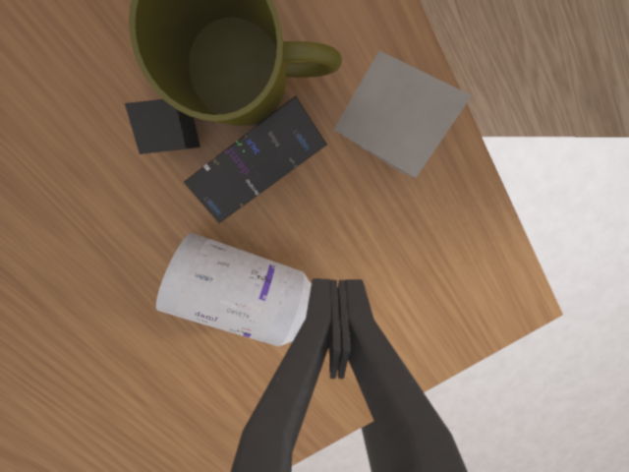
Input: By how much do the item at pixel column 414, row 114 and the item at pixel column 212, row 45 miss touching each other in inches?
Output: 1.5
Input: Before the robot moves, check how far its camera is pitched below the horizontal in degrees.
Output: 71
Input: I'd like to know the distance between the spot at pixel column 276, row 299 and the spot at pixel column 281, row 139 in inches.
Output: 4.7
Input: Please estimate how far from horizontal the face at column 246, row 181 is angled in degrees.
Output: 0
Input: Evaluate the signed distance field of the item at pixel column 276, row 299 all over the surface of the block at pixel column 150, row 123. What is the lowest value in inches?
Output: 2.5
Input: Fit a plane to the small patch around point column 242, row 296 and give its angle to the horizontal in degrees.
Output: 26
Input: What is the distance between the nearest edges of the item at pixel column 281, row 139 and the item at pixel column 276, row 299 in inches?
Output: 1.0
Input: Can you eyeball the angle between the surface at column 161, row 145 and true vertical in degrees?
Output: 90
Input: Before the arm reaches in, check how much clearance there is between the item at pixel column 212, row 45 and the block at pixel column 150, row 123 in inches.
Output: 0.2
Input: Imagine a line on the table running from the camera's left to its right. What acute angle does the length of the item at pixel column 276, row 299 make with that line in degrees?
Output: 23
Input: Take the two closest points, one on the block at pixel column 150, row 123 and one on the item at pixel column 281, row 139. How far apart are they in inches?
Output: 0.7
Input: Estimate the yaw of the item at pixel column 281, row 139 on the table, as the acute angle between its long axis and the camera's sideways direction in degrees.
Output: 35
